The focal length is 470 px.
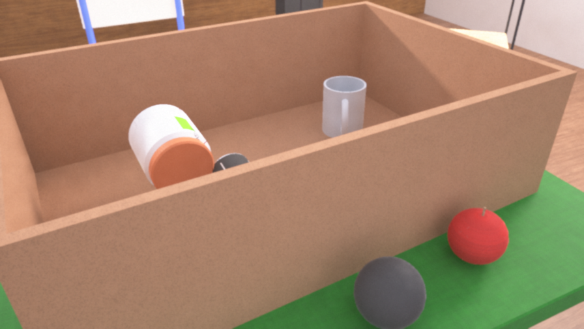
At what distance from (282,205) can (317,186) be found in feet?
0.118

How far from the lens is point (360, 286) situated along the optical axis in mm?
426

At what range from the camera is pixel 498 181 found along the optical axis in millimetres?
567

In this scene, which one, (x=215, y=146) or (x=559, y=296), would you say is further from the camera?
(x=215, y=146)

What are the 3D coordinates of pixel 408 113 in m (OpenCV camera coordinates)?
(0.199, -0.088, 0.800)

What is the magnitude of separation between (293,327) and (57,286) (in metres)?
0.216

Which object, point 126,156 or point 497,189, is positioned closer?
point 497,189

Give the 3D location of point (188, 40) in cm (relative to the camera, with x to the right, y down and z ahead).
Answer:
(-15.5, -18.4, 69.4)

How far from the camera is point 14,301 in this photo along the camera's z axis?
319 mm

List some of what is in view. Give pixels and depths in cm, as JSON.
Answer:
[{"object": "mug", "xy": [343, 105], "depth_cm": 69.7}, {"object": "jar", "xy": [169, 146], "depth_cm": 52.3}, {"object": "ball", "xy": [390, 293], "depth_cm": 40.7}]

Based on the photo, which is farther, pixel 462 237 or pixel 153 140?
pixel 153 140

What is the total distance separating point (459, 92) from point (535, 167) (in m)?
0.156

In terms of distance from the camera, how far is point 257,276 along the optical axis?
0.430 meters

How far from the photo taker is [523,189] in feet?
1.996

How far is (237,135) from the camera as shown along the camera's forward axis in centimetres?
76.4

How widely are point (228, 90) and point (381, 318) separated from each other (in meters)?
0.475

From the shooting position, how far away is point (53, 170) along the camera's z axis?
67.9cm

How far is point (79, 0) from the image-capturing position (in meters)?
1.850
